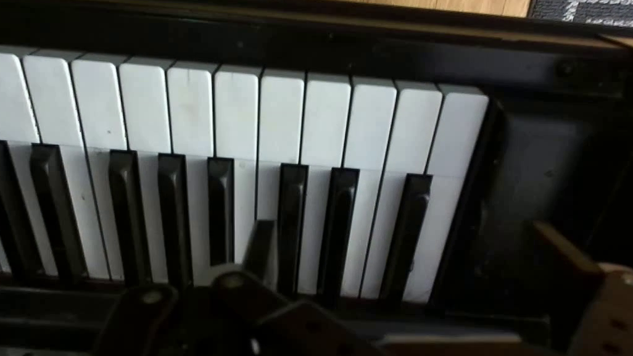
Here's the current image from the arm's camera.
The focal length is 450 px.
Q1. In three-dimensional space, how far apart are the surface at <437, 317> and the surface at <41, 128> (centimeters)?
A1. 25.9 centimeters.

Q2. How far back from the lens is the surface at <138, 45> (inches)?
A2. 9.2 inches.

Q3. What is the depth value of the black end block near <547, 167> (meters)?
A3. 0.238 meters.

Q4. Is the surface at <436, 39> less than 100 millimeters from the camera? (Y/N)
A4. N.

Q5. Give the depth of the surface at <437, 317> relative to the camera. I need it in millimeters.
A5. 294 millimeters.

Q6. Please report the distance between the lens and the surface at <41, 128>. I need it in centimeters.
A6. 23.8 centimeters.

